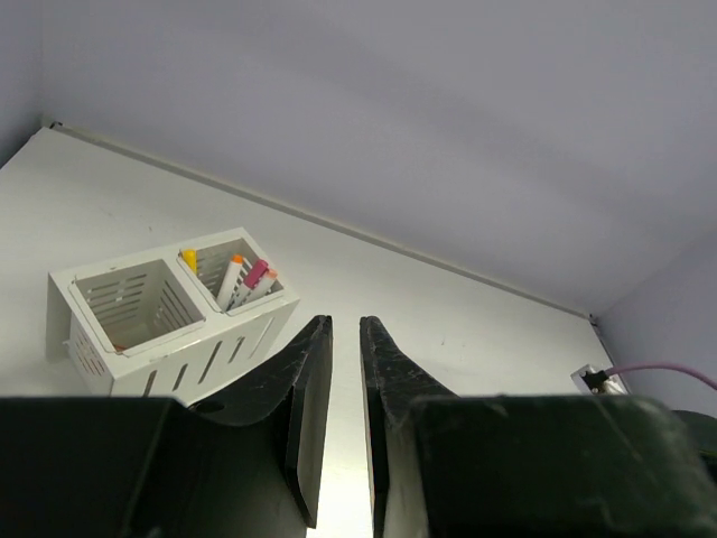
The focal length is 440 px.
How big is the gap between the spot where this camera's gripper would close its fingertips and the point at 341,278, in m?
0.549

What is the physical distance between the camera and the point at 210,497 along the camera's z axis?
0.046m

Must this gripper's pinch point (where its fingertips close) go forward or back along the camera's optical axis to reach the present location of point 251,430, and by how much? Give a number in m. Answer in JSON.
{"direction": "back", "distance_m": 0.099}

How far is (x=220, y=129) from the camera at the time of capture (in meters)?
0.681

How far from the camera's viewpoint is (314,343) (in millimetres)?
114

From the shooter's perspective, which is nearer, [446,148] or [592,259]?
[446,148]

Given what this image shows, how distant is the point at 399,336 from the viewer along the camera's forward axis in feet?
2.193

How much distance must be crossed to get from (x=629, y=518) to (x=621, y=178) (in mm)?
910

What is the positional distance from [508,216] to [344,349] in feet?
1.449

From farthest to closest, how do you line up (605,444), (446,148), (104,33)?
(446,148), (104,33), (605,444)

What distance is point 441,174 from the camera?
0.763 metres

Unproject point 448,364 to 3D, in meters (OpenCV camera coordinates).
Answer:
(0.135, 0.139, 0.679)

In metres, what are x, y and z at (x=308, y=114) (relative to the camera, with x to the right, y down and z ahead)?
(-0.082, -0.247, 0.675)

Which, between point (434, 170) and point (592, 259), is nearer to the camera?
point (434, 170)

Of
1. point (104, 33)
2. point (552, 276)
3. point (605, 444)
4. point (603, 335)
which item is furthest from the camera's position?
point (603, 335)

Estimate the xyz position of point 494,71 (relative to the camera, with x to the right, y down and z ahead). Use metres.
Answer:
(0.198, -0.303, 0.646)

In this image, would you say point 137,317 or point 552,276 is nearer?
point 137,317

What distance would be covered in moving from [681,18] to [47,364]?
2.925 ft

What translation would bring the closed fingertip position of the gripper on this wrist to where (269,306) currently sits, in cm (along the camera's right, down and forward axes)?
(-8.2, 1.4, 27.1)

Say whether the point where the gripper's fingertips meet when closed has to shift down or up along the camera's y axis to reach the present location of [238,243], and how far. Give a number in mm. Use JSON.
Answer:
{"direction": "up", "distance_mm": 49}

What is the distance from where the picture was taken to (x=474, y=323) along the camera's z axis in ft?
2.588

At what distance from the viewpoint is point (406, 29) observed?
1.970 ft

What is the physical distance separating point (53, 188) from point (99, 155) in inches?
4.00

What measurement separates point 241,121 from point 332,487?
53.1cm

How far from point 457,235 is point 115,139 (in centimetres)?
61.7

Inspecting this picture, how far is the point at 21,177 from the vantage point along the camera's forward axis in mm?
532

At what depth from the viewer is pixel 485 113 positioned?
0.691m
